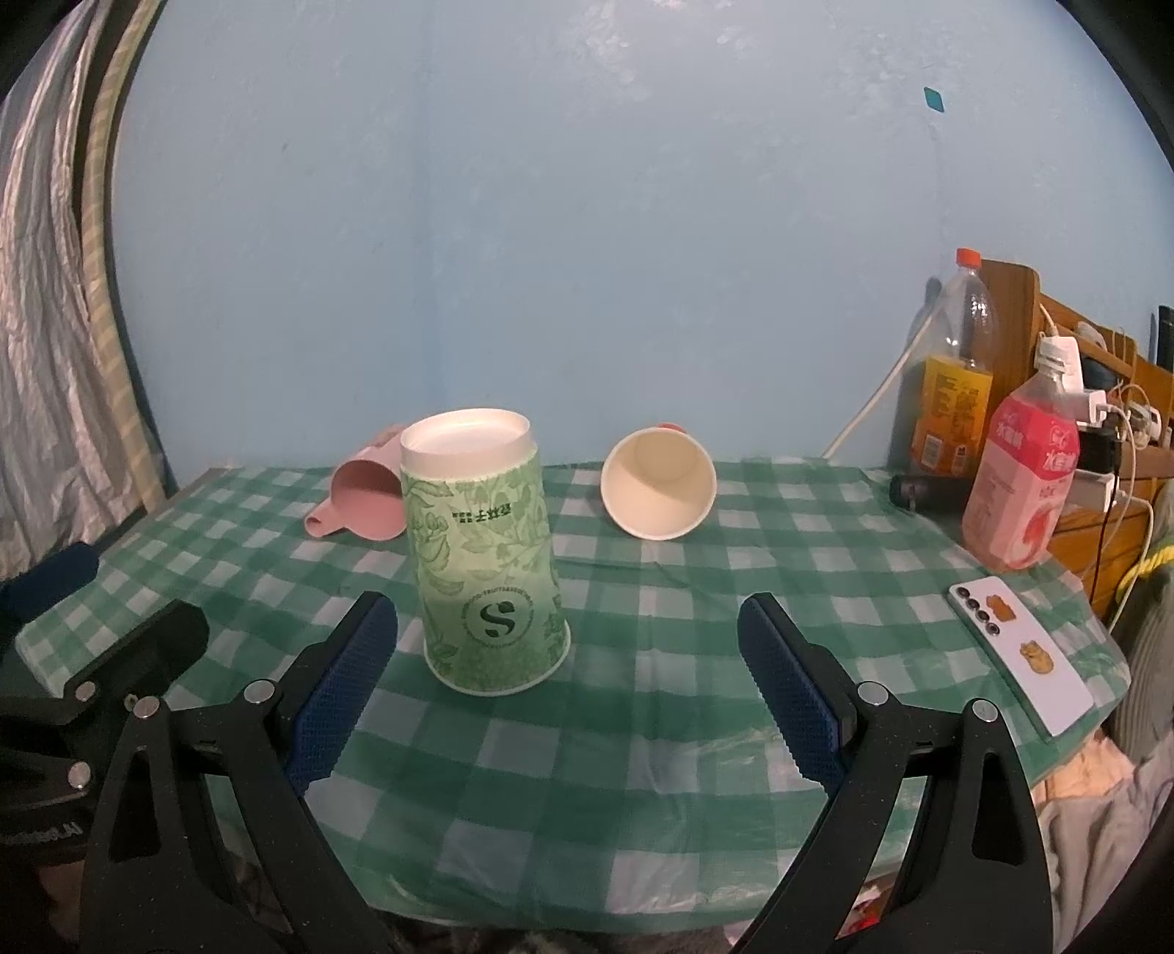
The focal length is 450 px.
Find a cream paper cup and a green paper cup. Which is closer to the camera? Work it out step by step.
Cream paper cup: pixel (659, 485), depth: about 40.7 cm
Green paper cup: pixel (489, 558), depth: about 18.9 cm
Comparison: 18.9 < 40.7
Closer: green paper cup
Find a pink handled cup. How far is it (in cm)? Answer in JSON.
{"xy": [367, 496], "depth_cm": 38.7}
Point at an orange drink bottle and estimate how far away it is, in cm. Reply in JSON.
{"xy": [951, 382], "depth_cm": 33.3}
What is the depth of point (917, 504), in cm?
34.9
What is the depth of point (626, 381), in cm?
43.9
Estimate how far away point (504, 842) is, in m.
0.142
